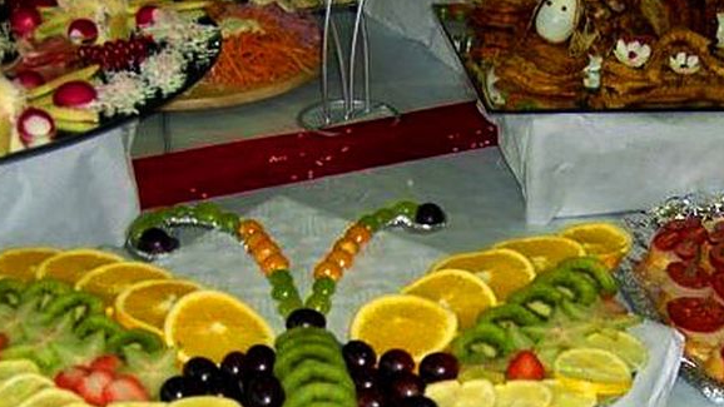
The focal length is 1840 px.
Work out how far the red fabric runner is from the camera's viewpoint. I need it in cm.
About 157 cm.
